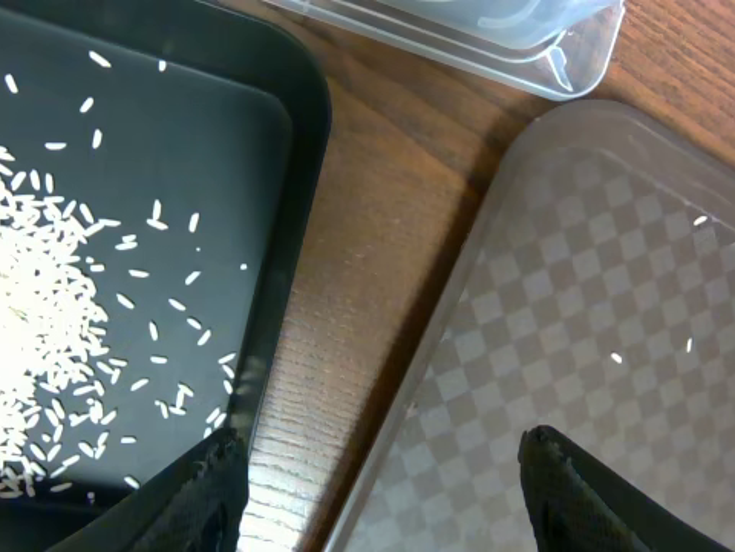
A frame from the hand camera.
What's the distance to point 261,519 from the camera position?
The depth is 20.4 cm.

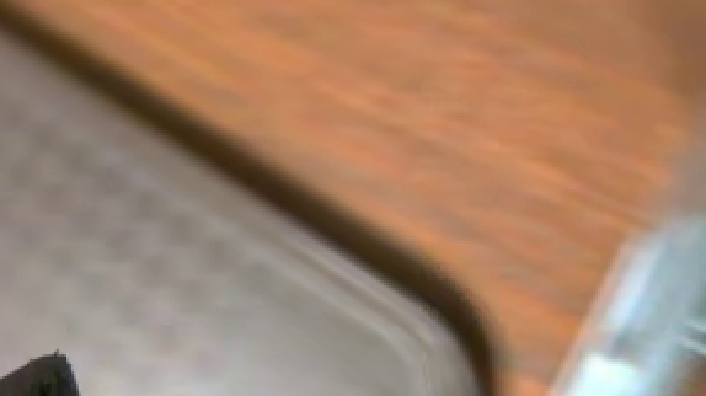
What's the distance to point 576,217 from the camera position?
The depth is 27.3 cm.

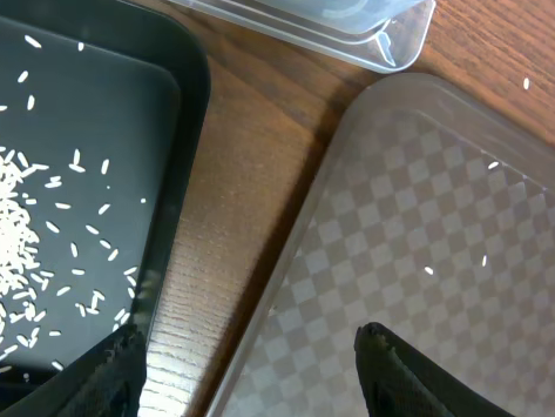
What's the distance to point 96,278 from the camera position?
The depth is 17.9 cm.

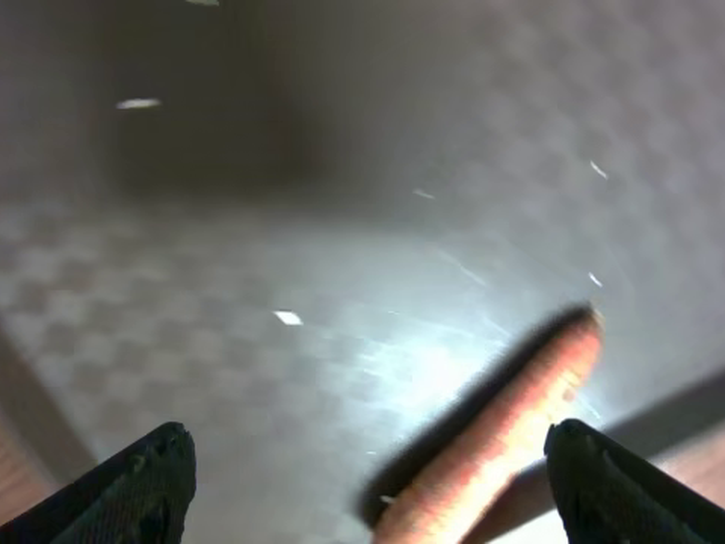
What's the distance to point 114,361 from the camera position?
The depth is 18.2 cm.

